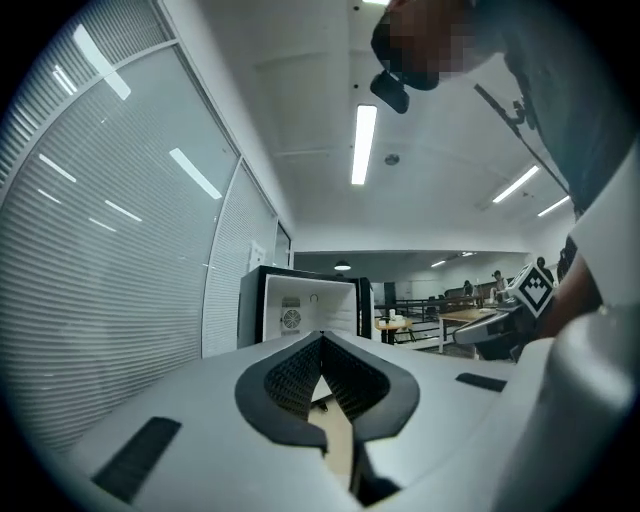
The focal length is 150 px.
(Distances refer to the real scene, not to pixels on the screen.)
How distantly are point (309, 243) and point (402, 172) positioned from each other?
2465mm

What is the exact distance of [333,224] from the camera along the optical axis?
3.232m

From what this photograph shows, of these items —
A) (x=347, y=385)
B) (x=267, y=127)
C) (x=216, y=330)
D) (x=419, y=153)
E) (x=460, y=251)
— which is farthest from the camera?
(x=460, y=251)

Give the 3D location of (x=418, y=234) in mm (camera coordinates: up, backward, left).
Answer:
(547, -3055, -2231)

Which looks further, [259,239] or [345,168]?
[345,168]

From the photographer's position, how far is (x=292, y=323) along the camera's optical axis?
628mm

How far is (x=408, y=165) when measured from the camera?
248.2cm

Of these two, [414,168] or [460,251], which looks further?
[460,251]

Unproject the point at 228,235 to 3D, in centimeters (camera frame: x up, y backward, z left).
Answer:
(19.1, -113.0, 74.9)

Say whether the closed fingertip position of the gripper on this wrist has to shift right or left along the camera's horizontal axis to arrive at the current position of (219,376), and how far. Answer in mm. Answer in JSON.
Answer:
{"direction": "left", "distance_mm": 53}

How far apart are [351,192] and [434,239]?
2.206 meters

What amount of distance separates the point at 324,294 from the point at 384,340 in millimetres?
1865

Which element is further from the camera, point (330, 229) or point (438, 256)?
point (438, 256)

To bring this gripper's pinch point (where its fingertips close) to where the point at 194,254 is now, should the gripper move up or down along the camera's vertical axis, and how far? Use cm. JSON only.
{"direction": "up", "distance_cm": 7.9}

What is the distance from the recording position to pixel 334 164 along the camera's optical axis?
2.533 metres

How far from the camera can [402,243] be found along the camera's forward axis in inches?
120.00

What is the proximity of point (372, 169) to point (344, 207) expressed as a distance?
39.43 inches

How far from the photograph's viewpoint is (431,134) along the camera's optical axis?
179.4 cm

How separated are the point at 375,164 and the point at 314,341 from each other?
3.261m

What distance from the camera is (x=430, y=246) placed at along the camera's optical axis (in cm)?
297.6

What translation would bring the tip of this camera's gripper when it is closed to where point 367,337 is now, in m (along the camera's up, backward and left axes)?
(-0.265, -0.447, -0.185)

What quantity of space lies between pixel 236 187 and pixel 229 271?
2.489 ft

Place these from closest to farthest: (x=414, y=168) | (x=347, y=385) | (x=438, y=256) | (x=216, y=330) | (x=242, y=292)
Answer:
(x=347, y=385) → (x=242, y=292) → (x=216, y=330) → (x=414, y=168) → (x=438, y=256)

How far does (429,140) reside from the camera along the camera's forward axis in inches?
74.96

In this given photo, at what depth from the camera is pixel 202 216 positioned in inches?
33.11

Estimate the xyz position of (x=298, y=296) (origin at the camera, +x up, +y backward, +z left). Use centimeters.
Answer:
(-17.6, -68.8, 9.8)

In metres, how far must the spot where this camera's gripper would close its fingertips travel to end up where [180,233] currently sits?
0.992
